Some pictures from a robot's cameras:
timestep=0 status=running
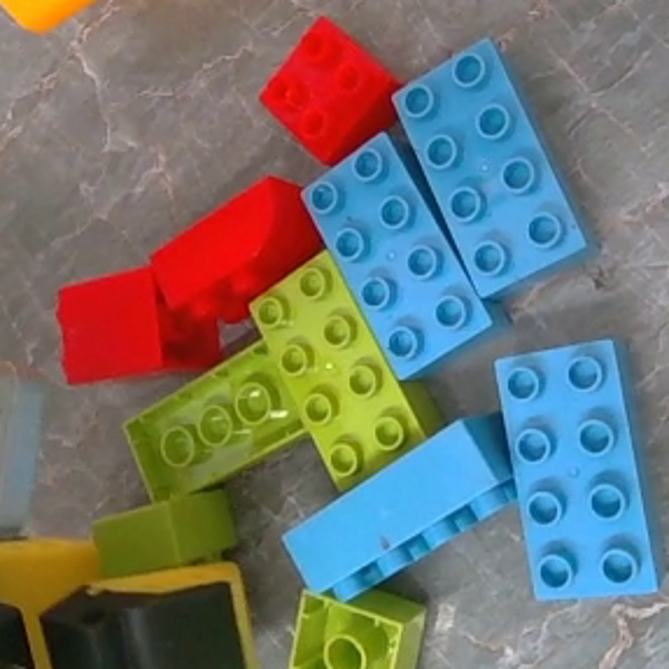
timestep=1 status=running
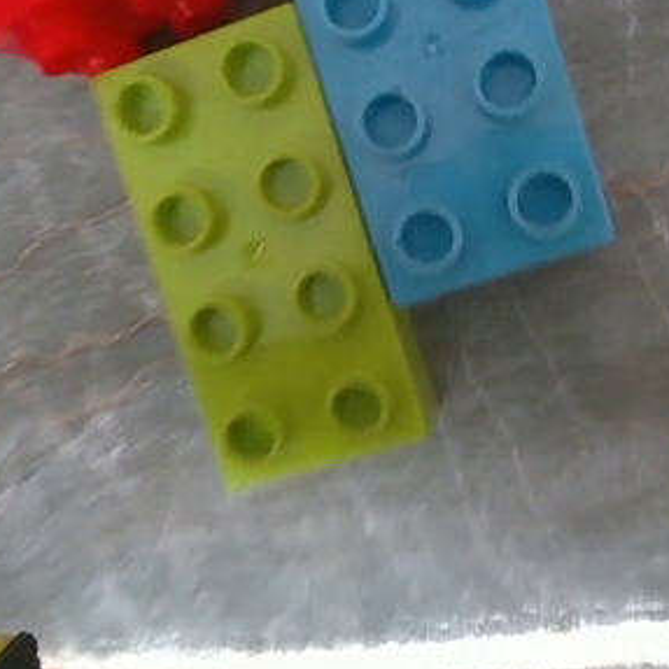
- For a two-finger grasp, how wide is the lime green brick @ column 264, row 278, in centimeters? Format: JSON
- {"value_cm": 3.1}
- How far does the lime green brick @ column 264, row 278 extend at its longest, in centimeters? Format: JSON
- {"value_cm": 6.2}
